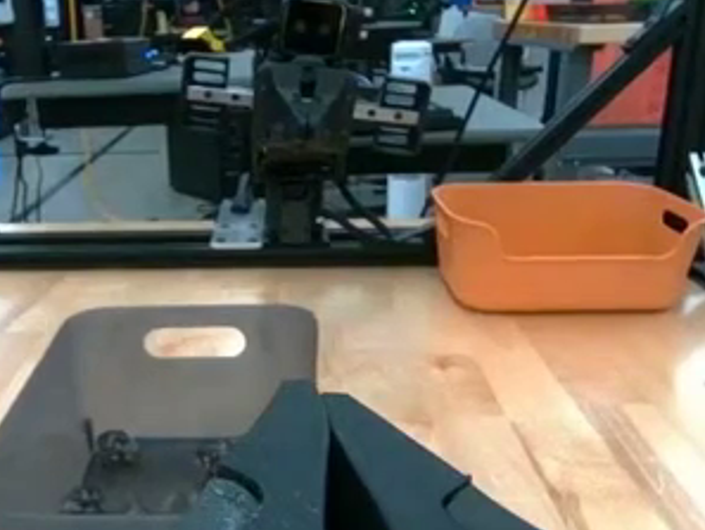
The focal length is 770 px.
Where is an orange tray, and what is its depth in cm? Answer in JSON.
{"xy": [549, 222], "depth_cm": 72.2}
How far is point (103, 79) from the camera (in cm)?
117.6
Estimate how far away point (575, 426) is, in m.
0.46
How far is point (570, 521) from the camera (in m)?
0.38
